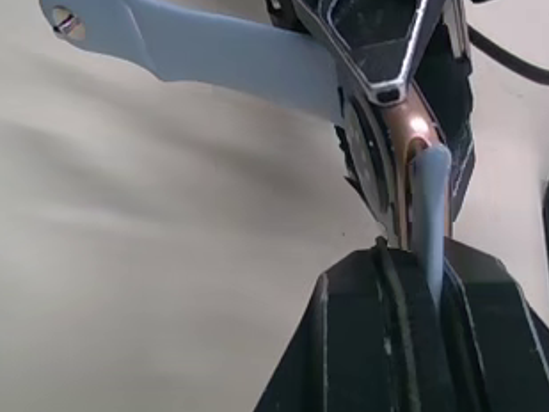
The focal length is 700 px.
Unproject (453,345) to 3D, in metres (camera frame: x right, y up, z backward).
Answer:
(0.018, -0.014, -0.070)

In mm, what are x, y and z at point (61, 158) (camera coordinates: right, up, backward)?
(-58, 13, -197)

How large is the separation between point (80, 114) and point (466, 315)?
0.161 meters

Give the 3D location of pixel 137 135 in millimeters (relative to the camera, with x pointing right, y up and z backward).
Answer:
(-40, 21, -212)

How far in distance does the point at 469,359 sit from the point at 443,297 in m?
0.012

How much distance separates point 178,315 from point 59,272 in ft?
0.104

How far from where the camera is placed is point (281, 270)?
208 millimetres

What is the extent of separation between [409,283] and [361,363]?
14 millimetres

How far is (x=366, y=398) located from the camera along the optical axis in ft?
0.208

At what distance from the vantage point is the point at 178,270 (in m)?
0.194

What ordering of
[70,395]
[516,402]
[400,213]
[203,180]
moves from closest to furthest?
[516,402] → [400,213] → [70,395] → [203,180]

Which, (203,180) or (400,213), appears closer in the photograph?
(400,213)

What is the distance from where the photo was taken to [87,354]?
17.2 cm

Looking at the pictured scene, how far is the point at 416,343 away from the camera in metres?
0.068

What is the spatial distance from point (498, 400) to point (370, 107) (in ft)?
0.147

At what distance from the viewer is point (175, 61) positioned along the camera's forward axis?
13.9 cm

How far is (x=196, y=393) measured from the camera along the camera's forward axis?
0.583 ft

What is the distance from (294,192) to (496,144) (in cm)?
10.9

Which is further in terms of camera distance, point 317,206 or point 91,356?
point 317,206

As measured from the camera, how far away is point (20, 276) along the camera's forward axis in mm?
176

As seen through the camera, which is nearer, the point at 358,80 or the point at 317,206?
the point at 358,80

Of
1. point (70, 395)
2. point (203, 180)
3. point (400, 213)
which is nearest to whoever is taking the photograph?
point (400, 213)

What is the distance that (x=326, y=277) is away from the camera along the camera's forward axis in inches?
3.38
